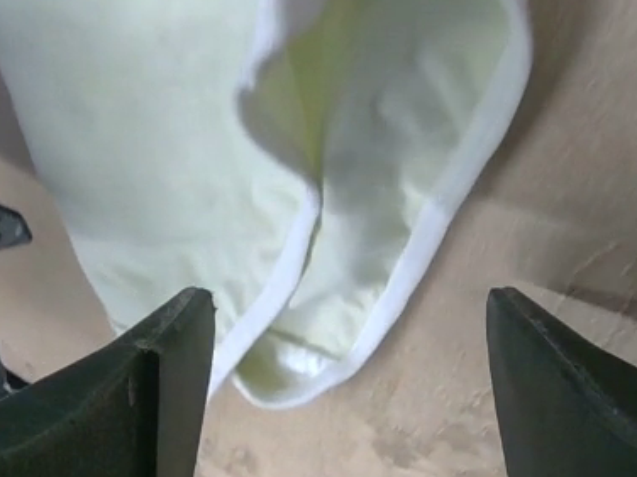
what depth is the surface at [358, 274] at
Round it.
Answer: It's about 18 cm away.
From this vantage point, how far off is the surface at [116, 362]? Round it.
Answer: Maybe 10 cm.
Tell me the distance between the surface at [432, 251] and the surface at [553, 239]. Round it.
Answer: roughly 3 cm
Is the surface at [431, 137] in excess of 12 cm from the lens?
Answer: yes
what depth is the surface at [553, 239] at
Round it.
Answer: It's 15 cm away.
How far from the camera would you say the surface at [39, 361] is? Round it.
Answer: The depth is 37 cm.
